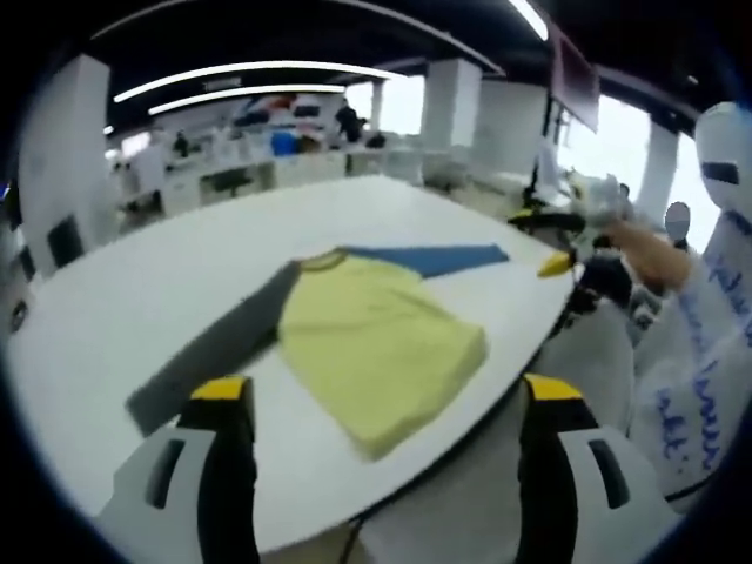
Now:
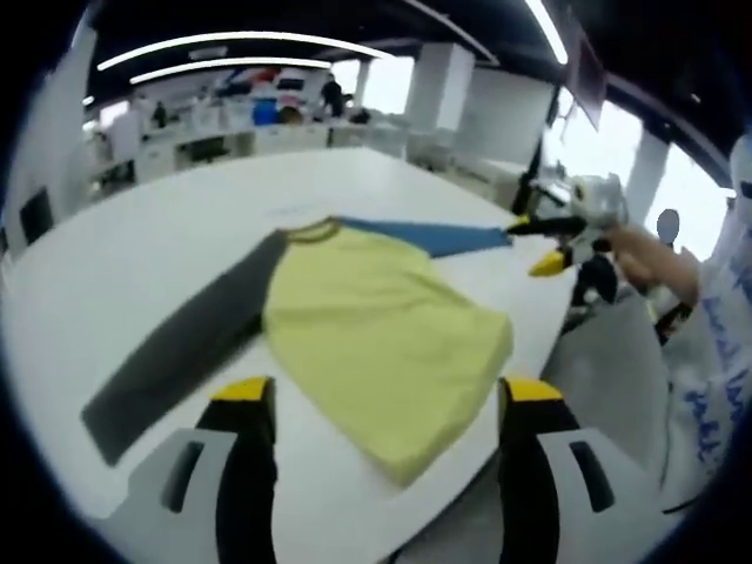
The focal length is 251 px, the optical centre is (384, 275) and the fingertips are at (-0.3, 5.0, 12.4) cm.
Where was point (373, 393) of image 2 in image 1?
[358, 388]
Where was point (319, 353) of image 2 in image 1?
[319, 357]
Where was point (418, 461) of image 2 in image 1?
[388, 440]
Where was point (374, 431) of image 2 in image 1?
[357, 417]
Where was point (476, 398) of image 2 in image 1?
[444, 394]
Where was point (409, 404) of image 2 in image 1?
[386, 397]
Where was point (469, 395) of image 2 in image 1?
[437, 391]
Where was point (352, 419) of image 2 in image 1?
[341, 407]
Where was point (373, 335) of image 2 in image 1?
[363, 344]
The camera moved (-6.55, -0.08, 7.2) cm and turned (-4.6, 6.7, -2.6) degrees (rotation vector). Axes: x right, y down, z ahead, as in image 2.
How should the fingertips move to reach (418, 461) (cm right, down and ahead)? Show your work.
In image 1: (388, 440)
Lens distortion: too large to triangulate
Estimated depth ≈ 17.8 cm
Right of the camera ≈ 3.1 cm
Down from the camera ≈ 16.7 cm
From the fingertips = (right, down, depth) − fingertips = (3.1, 16.7, 17.8) − (-0.3, 5.0, 12.4) = (3.4, 11.7, 5.4) cm
Between the fingers? no
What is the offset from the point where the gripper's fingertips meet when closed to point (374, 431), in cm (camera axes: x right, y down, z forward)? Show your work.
In image 1: (357, 417)
Lens distortion: too large to triangulate
Estimated depth ≈ 20.1 cm
Right of the camera ≈ -1.0 cm
Down from the camera ≈ 14.6 cm
From the fingertips = (right, down, depth) − fingertips = (-1.0, 14.6, 20.1) − (-0.3, 5.0, 12.4) = (-0.7, 9.6, 7.7) cm
Between the fingers? no
